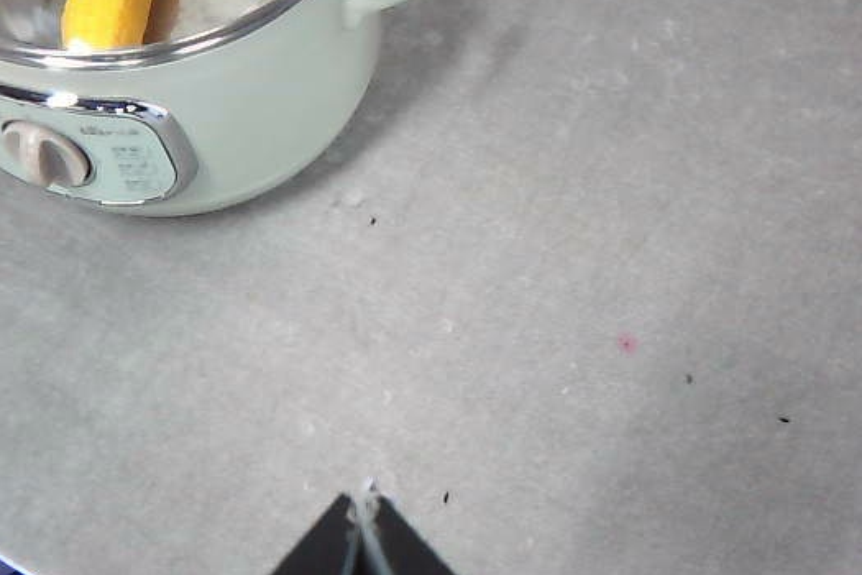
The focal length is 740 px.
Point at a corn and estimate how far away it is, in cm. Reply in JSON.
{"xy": [109, 9], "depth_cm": 37.4}
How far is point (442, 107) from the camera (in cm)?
45.9
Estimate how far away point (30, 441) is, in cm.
38.9
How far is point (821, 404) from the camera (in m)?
0.399
